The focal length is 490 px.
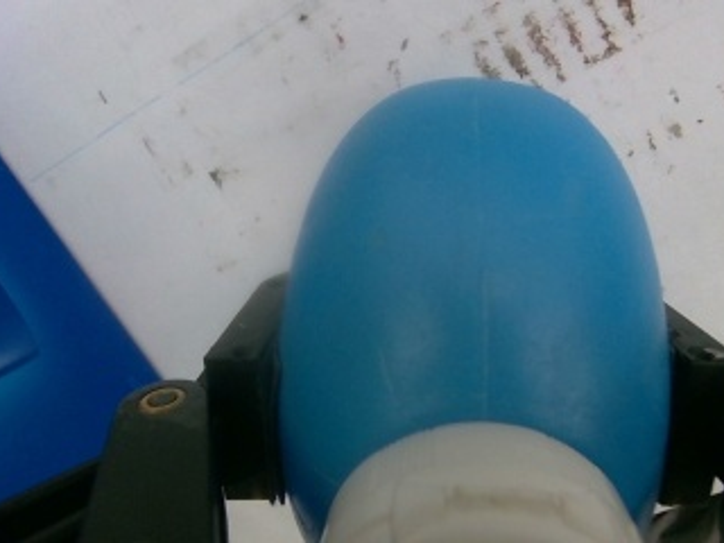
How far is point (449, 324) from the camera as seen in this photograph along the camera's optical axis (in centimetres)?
6.8

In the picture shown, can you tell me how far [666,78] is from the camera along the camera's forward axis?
0.186 meters

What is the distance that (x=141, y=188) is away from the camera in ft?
0.753

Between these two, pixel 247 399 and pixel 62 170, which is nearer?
pixel 247 399

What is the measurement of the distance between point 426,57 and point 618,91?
3.10 inches

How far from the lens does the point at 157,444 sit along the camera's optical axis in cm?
6.2

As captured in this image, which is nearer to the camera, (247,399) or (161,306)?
(247,399)

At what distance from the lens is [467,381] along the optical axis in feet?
0.215

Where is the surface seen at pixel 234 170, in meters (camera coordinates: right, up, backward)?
(-0.056, 0.044, -0.221)

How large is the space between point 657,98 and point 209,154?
0.189 m

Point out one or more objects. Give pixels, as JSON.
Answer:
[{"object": "bottle", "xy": [476, 281]}]

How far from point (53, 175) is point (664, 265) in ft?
0.915

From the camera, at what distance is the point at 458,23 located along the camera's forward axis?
19.1 cm

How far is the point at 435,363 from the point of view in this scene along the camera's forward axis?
0.220ft

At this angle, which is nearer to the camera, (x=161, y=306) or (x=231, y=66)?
(x=231, y=66)

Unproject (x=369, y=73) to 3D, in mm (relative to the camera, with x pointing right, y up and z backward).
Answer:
(4, 81, -201)

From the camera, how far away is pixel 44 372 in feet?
0.667

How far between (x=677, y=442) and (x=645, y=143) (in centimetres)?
15.8
